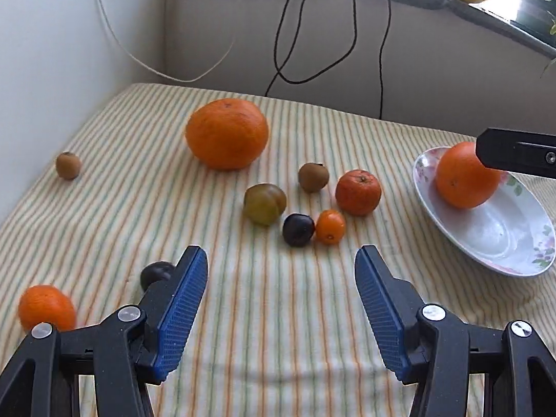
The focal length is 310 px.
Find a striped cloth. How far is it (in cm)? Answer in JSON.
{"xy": [283, 399], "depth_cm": 13.8}
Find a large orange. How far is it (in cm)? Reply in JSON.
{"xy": [226, 133], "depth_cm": 25.8}
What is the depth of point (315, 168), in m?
0.274
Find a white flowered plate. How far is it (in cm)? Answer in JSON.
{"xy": [508, 233], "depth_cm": 26.0}
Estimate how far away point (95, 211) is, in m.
0.220
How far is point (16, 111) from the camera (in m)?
0.194
